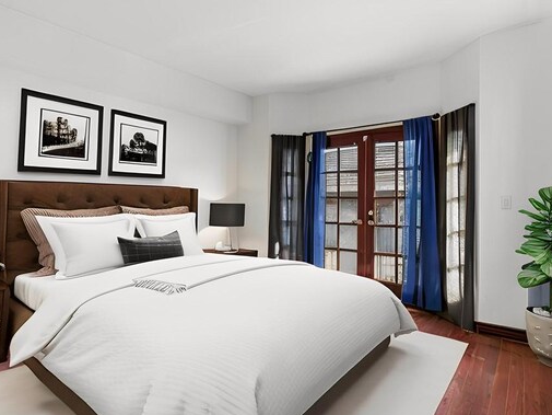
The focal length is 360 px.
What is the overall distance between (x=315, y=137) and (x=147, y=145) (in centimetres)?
209

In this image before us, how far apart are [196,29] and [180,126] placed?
142 centimetres

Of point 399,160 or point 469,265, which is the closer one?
point 469,265

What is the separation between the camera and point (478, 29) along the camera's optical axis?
3.14m

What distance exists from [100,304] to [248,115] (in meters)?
3.58

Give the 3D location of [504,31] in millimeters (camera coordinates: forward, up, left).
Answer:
(3171, 1496, -1929)

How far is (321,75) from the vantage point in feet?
13.6

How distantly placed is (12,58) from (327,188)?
3.50 metres

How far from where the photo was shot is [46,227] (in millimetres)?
2636

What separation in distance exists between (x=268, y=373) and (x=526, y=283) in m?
2.20

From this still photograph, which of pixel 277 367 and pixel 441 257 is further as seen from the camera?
pixel 441 257

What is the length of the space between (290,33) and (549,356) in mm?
3106

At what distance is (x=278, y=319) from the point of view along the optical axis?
5.65 ft

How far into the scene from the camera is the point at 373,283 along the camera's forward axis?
2.73 m

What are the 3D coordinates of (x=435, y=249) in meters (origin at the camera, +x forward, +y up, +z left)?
(3.73, -0.41, -1.58)

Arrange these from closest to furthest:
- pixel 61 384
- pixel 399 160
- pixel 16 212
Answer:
pixel 61 384 → pixel 16 212 → pixel 399 160

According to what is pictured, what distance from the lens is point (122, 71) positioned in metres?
3.36

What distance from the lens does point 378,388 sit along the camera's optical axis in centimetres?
229

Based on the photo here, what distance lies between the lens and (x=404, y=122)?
4.00 m

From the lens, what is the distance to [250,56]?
11.8 feet

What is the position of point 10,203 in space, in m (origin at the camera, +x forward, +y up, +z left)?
(2.66, 0.03, 2.05)

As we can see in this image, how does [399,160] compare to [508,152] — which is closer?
[508,152]

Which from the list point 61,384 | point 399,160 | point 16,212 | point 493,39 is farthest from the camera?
point 399,160
